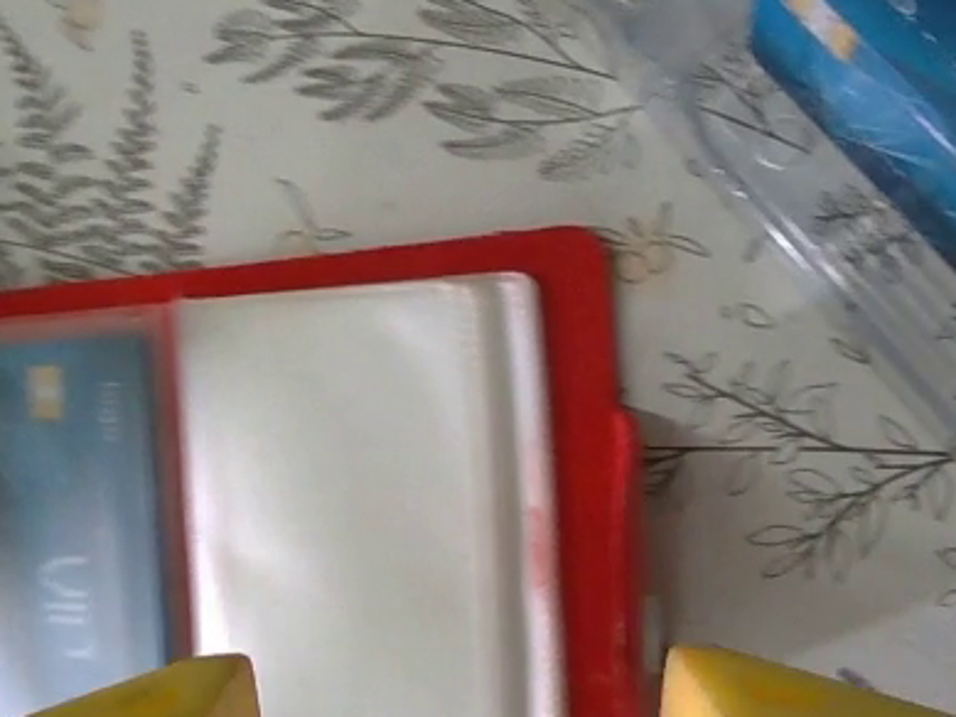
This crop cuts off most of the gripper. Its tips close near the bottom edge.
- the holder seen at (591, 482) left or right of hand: right
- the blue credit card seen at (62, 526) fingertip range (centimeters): 13
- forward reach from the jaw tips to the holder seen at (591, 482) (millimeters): 58
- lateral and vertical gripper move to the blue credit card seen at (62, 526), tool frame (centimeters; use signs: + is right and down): -8, 5
